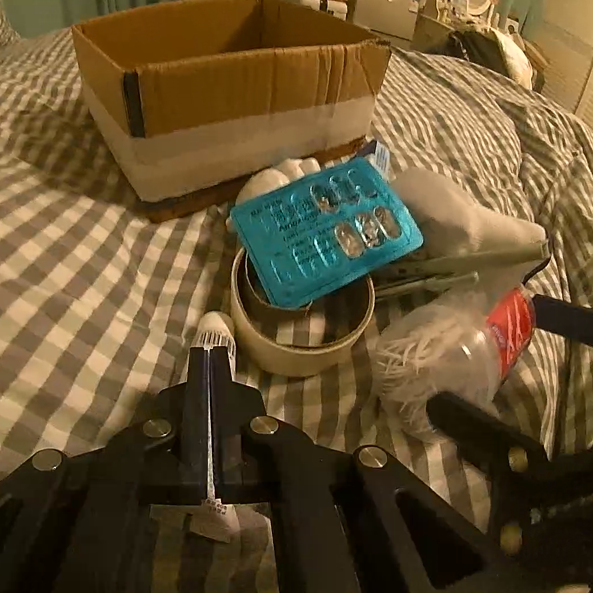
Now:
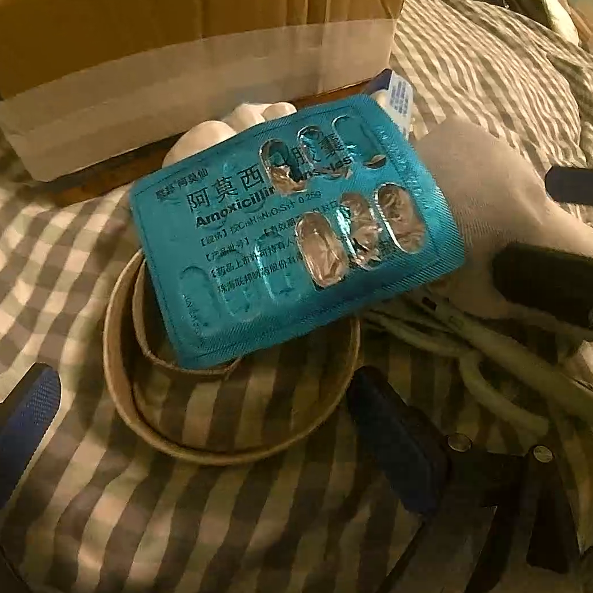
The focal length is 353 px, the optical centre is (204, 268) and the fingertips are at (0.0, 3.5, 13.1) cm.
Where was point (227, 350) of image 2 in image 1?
[305, 296]
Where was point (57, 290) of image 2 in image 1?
[171, 279]
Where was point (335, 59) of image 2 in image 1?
[338, 126]
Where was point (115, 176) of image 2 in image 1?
[195, 203]
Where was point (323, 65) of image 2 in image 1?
[331, 131]
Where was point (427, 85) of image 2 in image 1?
[395, 144]
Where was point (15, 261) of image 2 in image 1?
[134, 258]
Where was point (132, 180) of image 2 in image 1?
[205, 206]
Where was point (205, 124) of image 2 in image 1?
[267, 171]
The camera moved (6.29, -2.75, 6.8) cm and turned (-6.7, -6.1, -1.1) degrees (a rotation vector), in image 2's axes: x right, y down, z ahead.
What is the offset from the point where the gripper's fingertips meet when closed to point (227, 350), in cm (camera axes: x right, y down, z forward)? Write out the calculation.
In image 1: (305, 296)
Lens distortion: small
Without the rotation = (305, 296) rotated by (6.7, 6.1, 1.1) degrees = (347, 257)
Shift in x = 347 - 227 = 120 px
Pixels from centre = 347 - 204 = 143 px
Depth = (focal length * move right - pixels from centre * move ahead) / shift = (353 * 6.29 - 143 * 6.8) / 120 = (2220.37 - 972.4) / 120 = 1247.97 / 120 = 10.4 cm
Right of the camera = (x - centre x) * depth / focal length = (227 - 204) * 10.4 / 353 = 0.7 cm
Down from the camera = (y - centre y) * depth / focal length = (350 - 268) * 10.4 / 353 = 2.4 cm
Offset = (right, down, depth) - fingertips = (0.7, 2.4, 10.4) - (0.0, 3.5, 13.1) = (0.7, -1.1, -2.7) cm
If I closed now, would that point be between the fingertips? maybe
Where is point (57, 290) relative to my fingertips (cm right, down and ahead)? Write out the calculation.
In image 1: (171, 279)
Lens distortion: small
Without the rotation = (171, 279) rotated by (6.7, 6.1, 1.1) degrees = (209, 237)
Shift in x = 209 - 57 = 152 px
Pixels from centre = 209 - 204 = 5 px
Depth = (focal length * move right - pixels from centre * move ahead) / shift = (353 * 6.29 - 5 * 6.8) / 152 = (2220.37 - 34) / 152 = 2186.37 / 152 = 14.4 cm
Right of the camera ~ -6.4 cm
Down from the camera ~ 0.9 cm
Offset = (right, down, depth) - fingertips = (-6.4, 0.9, 14.4) - (0.0, 3.5, 13.1) = (-6.4, -2.6, 1.3) cm
If I closed now, would that point be between the fingertips? no
